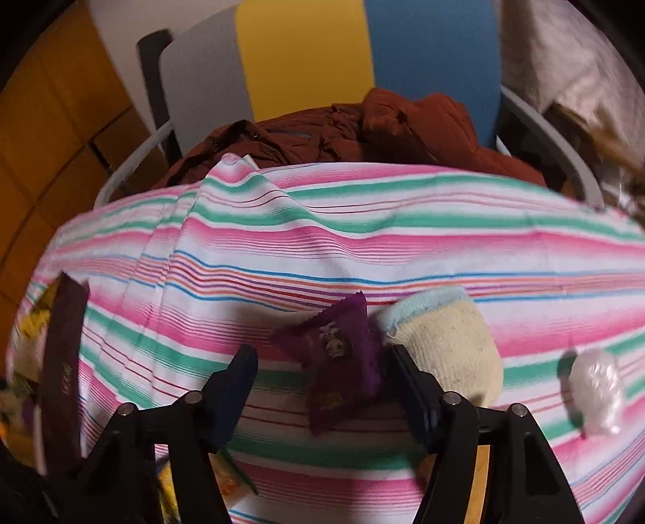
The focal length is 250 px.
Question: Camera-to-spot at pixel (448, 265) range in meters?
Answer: roughly 0.148 metres

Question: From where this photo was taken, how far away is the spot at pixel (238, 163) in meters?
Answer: roughly 0.244 metres

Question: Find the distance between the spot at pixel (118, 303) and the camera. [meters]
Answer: roughly 0.199 metres

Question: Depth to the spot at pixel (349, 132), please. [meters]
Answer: roughly 0.431 metres

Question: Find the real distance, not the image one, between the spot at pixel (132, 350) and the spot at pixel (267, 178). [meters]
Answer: roughly 0.203 metres

